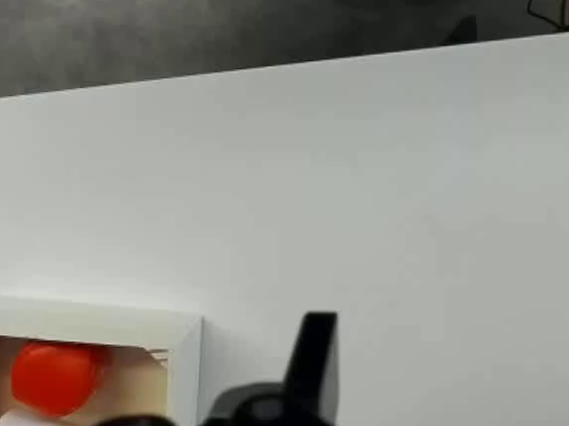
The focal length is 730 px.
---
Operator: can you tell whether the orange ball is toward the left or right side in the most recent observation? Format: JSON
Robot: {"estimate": "left"}
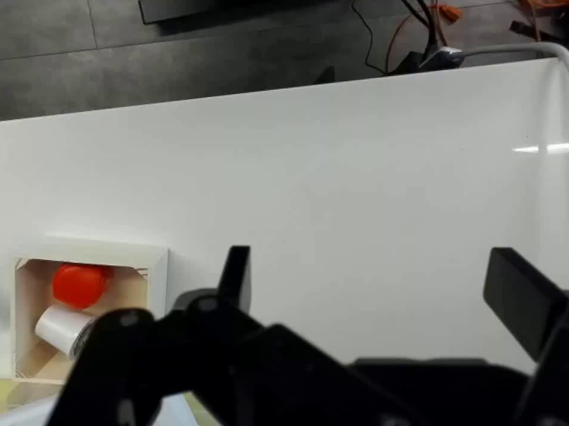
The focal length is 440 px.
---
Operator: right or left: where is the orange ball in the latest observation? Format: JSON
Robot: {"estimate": "left"}
